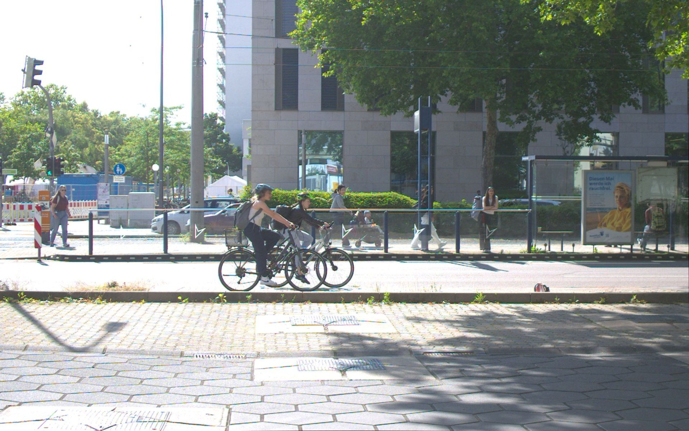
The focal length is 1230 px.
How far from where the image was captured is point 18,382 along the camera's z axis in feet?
32.6

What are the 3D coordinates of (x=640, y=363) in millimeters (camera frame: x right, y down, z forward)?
(2789, 1414, 11520)

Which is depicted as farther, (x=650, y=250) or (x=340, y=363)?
(x=650, y=250)

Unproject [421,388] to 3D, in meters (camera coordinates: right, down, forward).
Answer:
(0.65, 1.44, 10.06)

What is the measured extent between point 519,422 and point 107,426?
9.15ft

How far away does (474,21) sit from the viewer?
165 ft

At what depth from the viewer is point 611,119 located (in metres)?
66.9

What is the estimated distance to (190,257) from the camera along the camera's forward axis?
2947 centimetres

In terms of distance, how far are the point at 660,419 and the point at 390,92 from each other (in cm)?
4854

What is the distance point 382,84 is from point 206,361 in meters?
44.2

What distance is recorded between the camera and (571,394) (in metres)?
9.68

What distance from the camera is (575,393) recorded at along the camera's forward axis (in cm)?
986

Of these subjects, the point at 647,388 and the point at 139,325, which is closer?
the point at 647,388

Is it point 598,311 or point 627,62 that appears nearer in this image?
point 598,311

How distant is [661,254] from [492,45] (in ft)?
72.3

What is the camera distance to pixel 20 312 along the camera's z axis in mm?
14723

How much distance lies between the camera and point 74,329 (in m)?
13.4

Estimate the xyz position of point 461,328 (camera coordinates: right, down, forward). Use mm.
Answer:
(1339, 1305, 13825)

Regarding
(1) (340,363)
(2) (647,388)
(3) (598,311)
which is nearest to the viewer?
(2) (647,388)

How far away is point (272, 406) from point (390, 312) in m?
6.23

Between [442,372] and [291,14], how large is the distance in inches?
2240

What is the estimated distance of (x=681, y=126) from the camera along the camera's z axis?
6694 cm

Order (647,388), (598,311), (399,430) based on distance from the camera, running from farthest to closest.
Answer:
(598,311)
(647,388)
(399,430)
